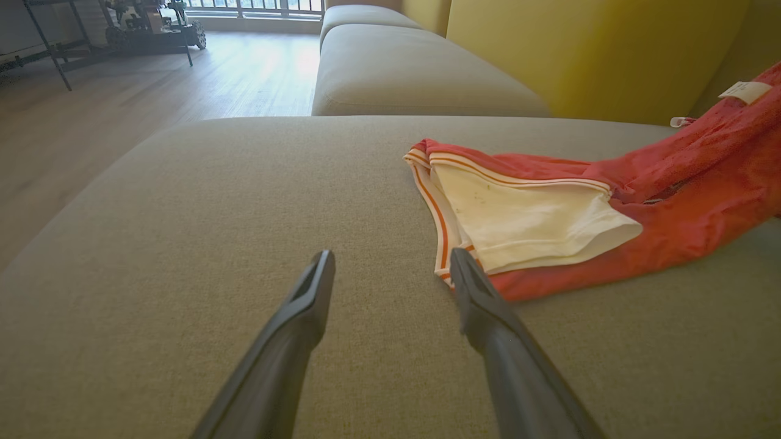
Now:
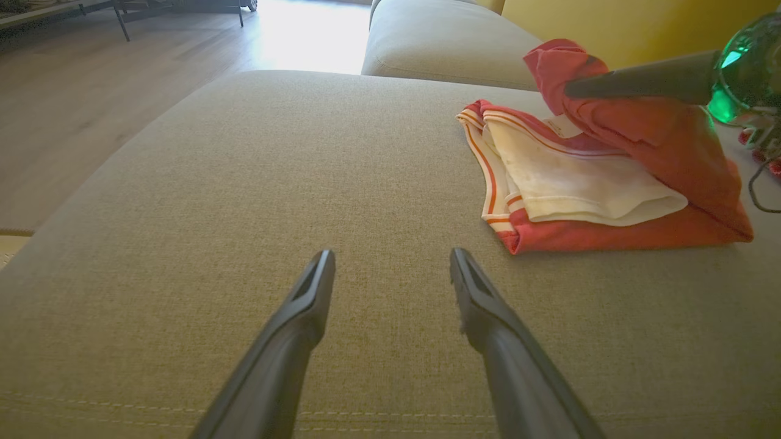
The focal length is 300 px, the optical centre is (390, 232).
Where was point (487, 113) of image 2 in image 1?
[433, 156]
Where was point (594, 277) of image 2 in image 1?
[557, 324]
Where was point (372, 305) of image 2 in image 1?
[320, 399]
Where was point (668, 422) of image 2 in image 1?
out of view
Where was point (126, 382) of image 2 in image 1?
out of view
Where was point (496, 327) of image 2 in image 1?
on the gripper
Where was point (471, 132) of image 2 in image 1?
[419, 173]
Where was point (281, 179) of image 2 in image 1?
[214, 255]
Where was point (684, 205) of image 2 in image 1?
[640, 231]
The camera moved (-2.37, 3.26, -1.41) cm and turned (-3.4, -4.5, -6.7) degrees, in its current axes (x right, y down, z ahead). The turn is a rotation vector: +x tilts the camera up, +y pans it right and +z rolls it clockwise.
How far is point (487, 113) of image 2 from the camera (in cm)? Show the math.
Same point in image 1: (433, 156)
Lens distortion: small
Corrected for the turn = (433, 156) rotated by (3.4, 4.5, 6.7) degrees = (468, 143)
Parallax in y = 143 − 113 = 30 px
Pixels from centre = 143 − 232 = -89 px
Depth = (focal length × move down − pixels from centre × move ahead) / parallax = (300 × 3.26 − (-89) × (-1.41)) / 30 = (978 − 125.49) / 30 = 852.51 / 30 = 28.4 cm
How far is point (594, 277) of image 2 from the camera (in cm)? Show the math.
Same point in image 1: (557, 324)
Lens distortion: small
Corrected for the turn = (557, 324) rotated by (3.4, 4.5, 6.7) degrees = (574, 329)
Parallax in y = 329 − 277 = 52 px
Pixels from centre = 329 − 232 = 97 px
Depth = (focal length × move down − pixels from centre × move ahead) / parallax = (300 × 3.26 − 97 × (-1.41)) / 52 = (978 − (-136.77)) / 52 = 1114.77 / 52 = 21.4 cm
